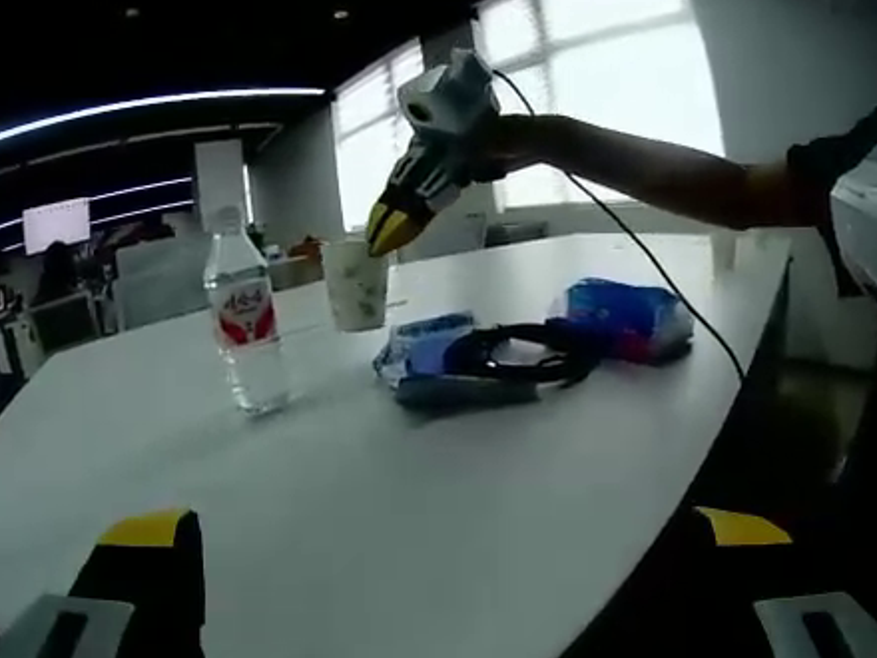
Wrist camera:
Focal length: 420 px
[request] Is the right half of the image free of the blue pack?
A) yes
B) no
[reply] B
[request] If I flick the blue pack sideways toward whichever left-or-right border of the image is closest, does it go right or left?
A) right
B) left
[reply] A
